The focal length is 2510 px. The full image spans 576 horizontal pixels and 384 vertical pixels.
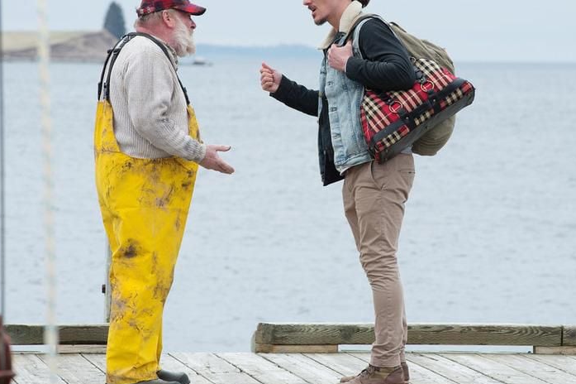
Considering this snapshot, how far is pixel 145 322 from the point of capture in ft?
33.8

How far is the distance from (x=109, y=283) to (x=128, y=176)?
1.71 metres

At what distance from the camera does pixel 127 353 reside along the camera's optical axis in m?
10.3

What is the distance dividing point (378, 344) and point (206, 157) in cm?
121

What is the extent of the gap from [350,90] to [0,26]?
4.37m

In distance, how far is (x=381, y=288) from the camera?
35.0ft

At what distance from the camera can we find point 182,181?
10.5 m

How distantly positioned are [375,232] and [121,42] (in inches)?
52.9

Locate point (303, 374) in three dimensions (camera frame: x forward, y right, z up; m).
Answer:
(11.46, 0.07, -0.83)

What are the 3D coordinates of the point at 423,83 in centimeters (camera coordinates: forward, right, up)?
(1053, 57, 46)

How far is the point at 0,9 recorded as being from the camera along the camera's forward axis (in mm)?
6225

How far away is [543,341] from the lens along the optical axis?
12724 mm

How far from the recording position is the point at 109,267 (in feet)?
38.7

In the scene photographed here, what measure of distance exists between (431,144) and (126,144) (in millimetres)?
1421

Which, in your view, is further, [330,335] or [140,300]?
[330,335]

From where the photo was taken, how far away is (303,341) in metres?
12.5

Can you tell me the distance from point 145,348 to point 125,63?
3.90 ft

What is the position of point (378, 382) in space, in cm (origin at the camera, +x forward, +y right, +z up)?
(1063, 38, -81)

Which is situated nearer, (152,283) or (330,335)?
(152,283)

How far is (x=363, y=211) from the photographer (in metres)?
10.6
